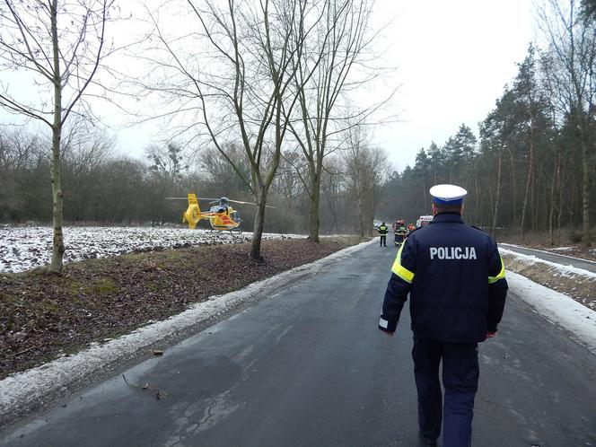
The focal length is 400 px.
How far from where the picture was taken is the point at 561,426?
3.50 m

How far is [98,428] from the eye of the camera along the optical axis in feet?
11.4

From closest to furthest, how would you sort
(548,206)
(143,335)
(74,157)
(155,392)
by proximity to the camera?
(155,392)
(143,335)
(74,157)
(548,206)

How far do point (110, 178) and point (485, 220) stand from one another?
53524 mm

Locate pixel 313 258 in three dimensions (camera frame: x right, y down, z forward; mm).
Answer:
(775, 1706, 19531)

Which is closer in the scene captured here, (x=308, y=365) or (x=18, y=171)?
(x=308, y=365)

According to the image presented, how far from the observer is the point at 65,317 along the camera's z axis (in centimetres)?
668

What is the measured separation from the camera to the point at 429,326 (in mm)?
3057

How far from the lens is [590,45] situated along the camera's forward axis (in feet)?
68.4

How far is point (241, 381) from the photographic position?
4.48 metres

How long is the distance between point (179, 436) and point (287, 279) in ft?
30.6

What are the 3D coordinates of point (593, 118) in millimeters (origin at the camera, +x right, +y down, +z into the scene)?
(17545, -6256, 23469)

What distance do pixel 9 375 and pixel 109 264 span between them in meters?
5.90

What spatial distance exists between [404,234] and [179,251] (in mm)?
19417

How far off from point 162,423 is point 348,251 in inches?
858

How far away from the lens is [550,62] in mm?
24016

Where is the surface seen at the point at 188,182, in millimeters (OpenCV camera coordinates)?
(-14868, -5568, 53938)

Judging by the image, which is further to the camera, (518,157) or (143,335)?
(518,157)

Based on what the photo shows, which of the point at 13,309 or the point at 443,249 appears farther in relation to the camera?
the point at 13,309

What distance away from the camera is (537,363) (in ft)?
17.0

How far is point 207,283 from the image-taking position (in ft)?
36.3

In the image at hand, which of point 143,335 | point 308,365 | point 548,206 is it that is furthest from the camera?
point 548,206

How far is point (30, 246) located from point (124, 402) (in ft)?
32.0
